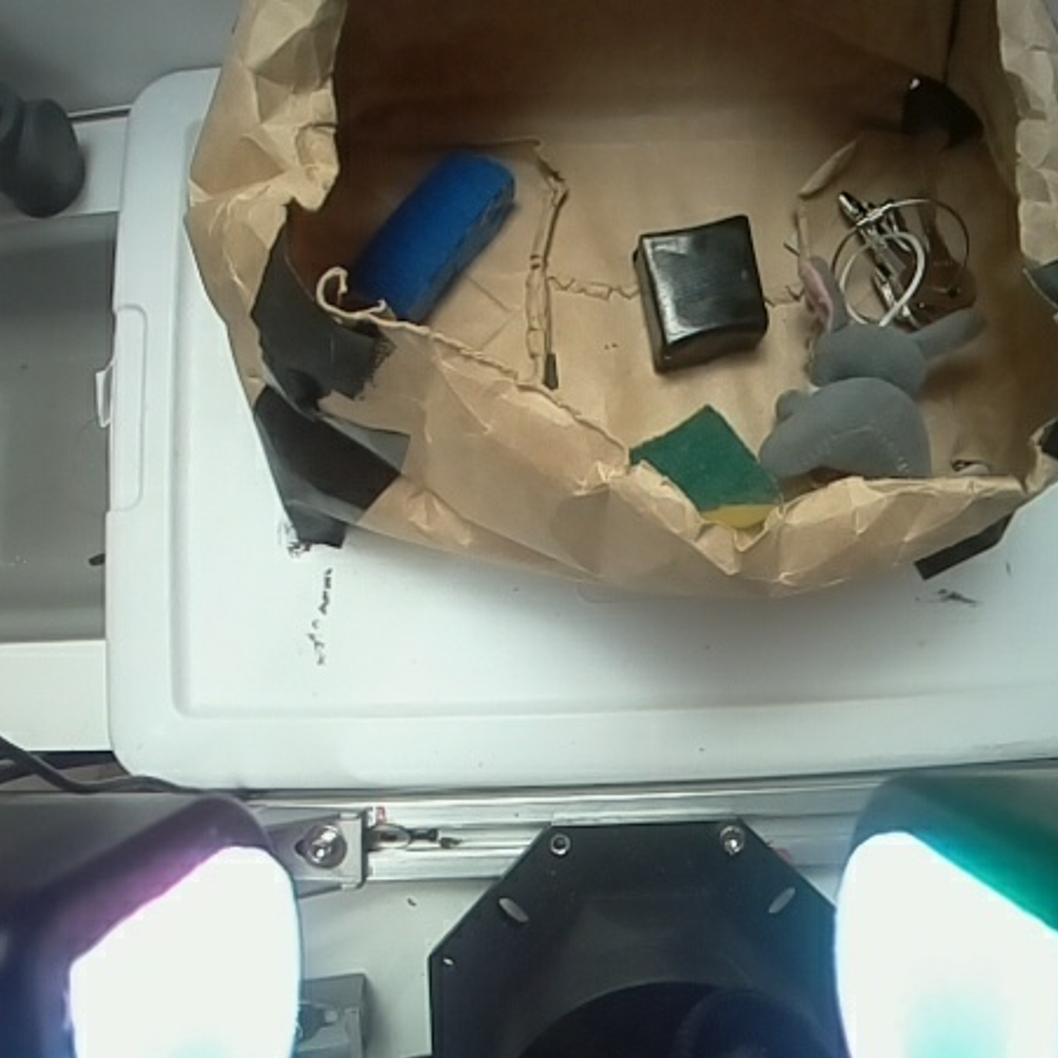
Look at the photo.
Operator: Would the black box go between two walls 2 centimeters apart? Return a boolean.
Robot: False
